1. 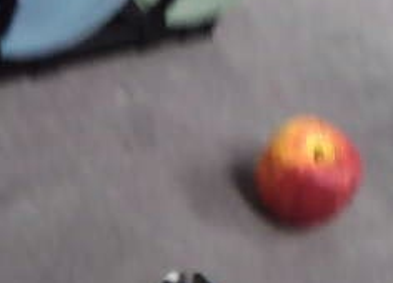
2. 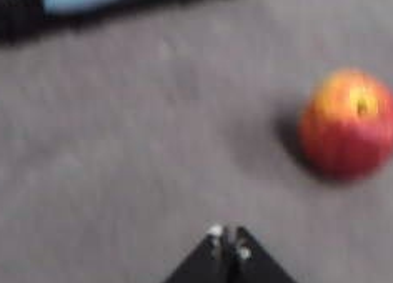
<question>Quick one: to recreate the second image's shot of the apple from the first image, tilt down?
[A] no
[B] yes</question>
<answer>[B] yes</answer>
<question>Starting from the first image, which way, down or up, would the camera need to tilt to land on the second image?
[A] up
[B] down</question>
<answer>[B] down</answer>
